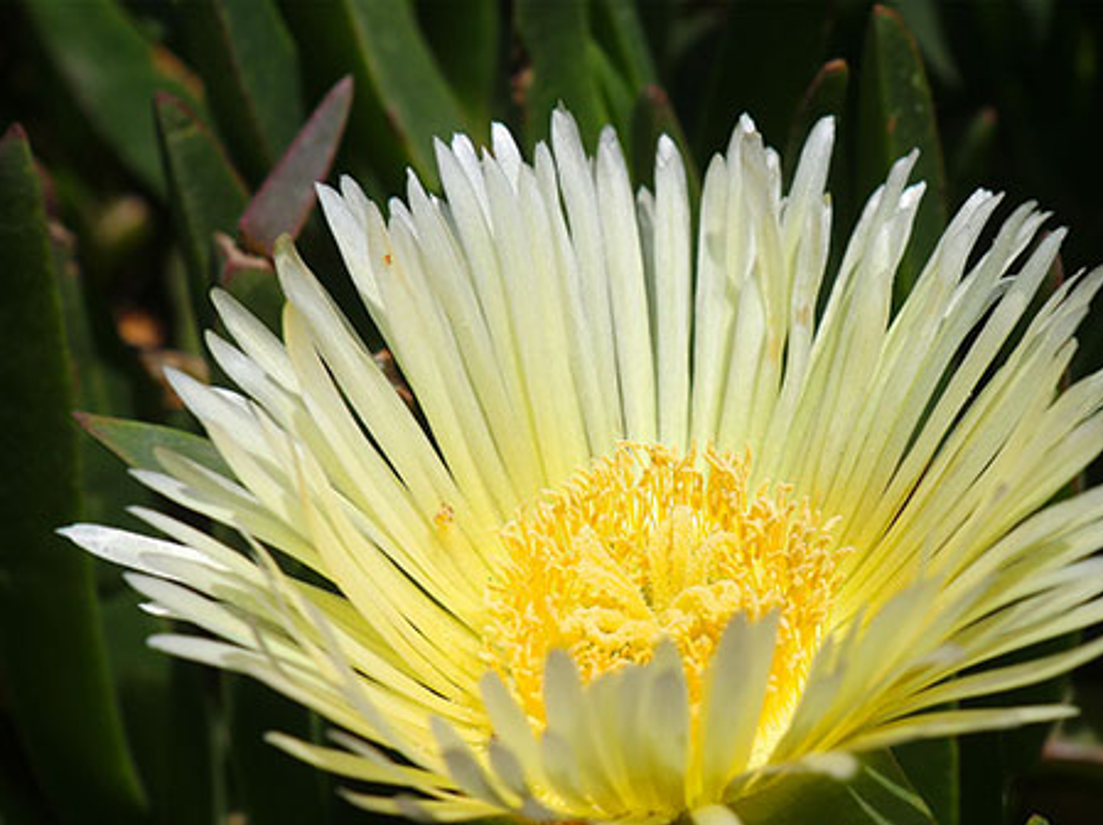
Prompt: Work out whether pixel 38,622 or pixel 725,723 is the more distant one.
Response: pixel 38,622

Prompt: Work out how far the flower center is from the camera's viewpoint. Report lengths in mm. No need to be exact. Digits only.
Response: 222

Prompt: Which is nearer in depth, pixel 627,723 or pixel 799,440?
Response: pixel 627,723

Prompt: What is the depth value of the green leaf at 33,519 in mm? No need to be exact. Digits only.
Response: 216

Prompt: In the actual world, the green leaf at 33,519 is how far from the flower center at 659,570 in mm? No need to be exact. Digits only.
Response: 52

